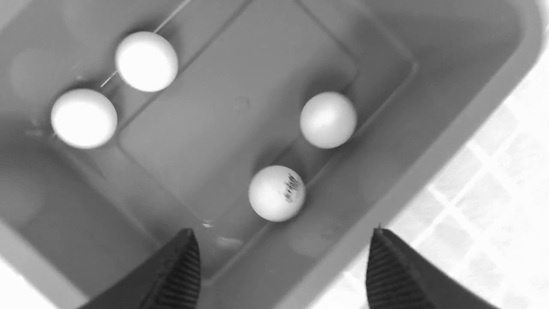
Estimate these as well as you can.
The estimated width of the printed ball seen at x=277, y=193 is 40 mm.
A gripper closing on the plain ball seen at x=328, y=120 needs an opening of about 40 mm.
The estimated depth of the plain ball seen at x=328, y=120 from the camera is 265 mm.
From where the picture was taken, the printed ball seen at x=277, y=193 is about 263 mm away.
